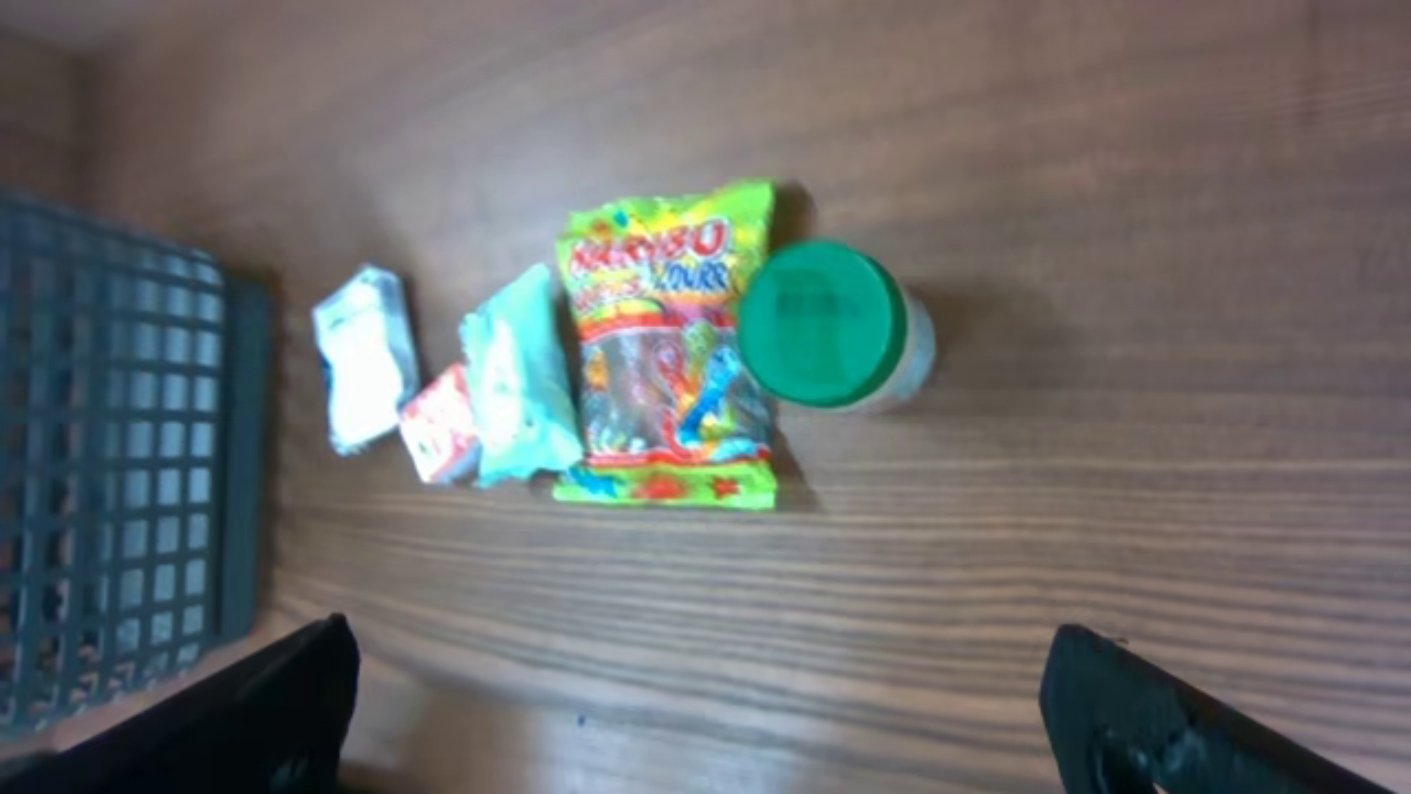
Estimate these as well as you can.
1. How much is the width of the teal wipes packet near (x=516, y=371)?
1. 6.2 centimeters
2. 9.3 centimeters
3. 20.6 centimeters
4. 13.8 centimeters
1.
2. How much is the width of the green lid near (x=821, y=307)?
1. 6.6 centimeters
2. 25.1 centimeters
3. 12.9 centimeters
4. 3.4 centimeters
1.
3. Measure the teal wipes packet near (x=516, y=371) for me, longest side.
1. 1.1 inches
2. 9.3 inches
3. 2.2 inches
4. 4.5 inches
4.
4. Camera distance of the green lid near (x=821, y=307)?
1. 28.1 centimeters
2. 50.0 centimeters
1.
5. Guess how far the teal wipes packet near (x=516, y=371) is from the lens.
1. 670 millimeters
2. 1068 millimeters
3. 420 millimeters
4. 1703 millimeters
3.
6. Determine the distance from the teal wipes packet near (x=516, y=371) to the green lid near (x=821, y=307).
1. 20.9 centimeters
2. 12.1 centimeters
1.
